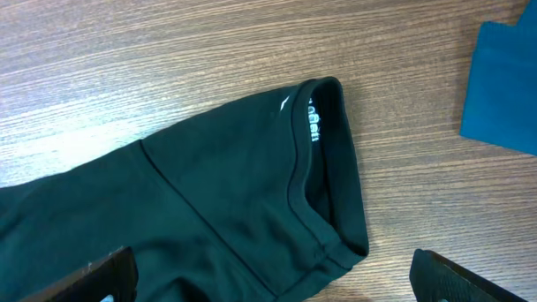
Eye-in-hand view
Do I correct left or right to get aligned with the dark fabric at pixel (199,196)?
Left
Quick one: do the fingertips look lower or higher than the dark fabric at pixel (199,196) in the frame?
Lower
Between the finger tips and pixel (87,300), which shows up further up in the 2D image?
The finger tips
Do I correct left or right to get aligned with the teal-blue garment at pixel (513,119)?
Right
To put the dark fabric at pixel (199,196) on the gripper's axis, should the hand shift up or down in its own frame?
Down
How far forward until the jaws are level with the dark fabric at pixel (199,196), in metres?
0.116 metres
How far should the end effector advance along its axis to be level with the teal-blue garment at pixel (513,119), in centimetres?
11.5 centimetres
